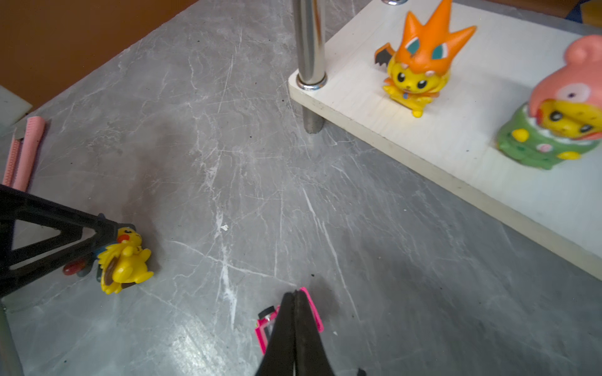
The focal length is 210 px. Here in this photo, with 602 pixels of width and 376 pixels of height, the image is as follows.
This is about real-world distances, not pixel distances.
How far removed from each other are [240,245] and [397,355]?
156 millimetres

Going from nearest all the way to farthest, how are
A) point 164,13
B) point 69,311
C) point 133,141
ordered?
point 69,311 < point 133,141 < point 164,13

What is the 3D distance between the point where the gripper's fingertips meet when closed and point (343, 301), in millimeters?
107

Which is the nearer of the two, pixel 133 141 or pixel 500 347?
pixel 500 347

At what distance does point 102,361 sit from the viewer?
0.18 meters

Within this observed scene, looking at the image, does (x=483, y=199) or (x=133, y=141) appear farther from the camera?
(x=133, y=141)

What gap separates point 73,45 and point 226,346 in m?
0.53

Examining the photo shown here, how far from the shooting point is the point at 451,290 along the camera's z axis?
0.575ft

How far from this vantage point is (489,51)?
7.77 inches

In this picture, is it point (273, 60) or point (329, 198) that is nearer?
point (329, 198)

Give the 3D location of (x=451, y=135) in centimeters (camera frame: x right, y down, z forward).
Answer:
(12.2, -3.3, 16.3)

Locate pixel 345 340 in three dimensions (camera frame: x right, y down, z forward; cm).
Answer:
(4.2, 11.9, 16.9)

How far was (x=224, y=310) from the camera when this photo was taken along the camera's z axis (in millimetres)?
188

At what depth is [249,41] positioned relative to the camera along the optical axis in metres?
0.36

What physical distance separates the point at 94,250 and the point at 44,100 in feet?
1.29

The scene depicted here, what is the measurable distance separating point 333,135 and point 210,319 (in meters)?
0.22

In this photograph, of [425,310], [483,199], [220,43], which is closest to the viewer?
[483,199]

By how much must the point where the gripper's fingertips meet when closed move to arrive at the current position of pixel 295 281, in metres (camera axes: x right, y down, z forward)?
(0.002, 0.034, 0.098)

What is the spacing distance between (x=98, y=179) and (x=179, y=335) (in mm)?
215

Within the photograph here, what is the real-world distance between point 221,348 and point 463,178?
0.23 m

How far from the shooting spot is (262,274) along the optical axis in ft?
0.65

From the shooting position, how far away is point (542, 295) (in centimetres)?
16.7

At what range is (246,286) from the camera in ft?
0.64

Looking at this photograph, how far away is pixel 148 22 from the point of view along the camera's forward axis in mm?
427

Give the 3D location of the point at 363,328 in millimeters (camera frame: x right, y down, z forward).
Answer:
(57, 112, 171)

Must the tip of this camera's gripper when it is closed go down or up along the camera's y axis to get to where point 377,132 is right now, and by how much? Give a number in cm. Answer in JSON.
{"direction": "up", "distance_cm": 8.8}

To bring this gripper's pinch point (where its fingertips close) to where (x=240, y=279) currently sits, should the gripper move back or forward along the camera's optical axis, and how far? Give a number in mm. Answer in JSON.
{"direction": "forward", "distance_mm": 104}
